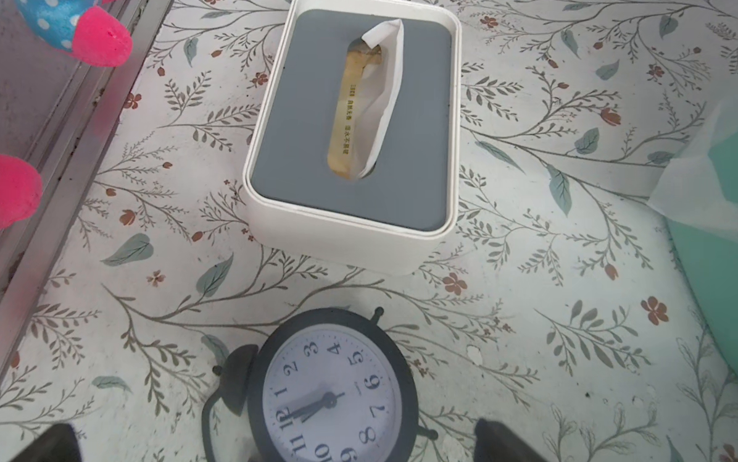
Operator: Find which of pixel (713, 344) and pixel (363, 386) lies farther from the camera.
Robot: pixel (713, 344)
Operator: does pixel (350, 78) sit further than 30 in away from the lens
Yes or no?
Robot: no
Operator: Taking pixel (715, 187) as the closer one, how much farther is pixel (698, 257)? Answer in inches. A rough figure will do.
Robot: 2
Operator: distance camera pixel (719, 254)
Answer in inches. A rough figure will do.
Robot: 11
